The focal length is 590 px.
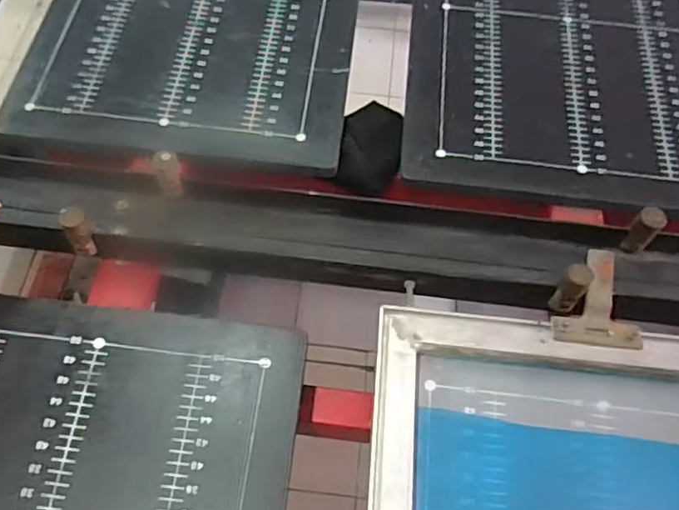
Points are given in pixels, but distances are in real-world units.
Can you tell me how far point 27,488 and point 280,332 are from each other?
0.255 metres

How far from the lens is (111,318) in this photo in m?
0.565

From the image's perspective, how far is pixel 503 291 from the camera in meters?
0.593

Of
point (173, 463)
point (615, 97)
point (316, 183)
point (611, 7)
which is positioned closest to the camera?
point (173, 463)

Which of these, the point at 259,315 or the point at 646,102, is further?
the point at 259,315

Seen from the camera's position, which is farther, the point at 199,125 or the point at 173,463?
the point at 199,125

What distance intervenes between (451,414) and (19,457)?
1.255ft

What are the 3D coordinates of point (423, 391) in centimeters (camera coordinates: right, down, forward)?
(7.6, 12.7, 54.4)

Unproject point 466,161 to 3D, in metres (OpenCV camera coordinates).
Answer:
(0.141, -0.103, 0.688)

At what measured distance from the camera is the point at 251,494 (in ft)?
1.596

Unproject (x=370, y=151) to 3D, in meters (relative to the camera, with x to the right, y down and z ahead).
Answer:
(0.034, -0.117, 0.698)

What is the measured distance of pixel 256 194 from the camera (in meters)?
0.654

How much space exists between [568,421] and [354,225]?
0.280 m

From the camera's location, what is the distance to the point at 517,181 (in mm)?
670

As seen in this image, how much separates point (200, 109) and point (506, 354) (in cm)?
43.8

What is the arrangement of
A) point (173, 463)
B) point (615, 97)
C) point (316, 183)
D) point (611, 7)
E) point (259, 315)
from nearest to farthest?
point (173, 463), point (316, 183), point (615, 97), point (611, 7), point (259, 315)

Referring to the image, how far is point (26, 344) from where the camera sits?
0.543 m

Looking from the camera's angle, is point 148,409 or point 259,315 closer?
point 148,409

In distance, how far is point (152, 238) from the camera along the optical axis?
2.023 feet

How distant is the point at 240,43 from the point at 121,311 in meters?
0.376

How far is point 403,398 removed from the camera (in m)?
0.515

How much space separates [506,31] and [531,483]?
56.0 cm

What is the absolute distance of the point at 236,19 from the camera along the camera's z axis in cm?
77.8
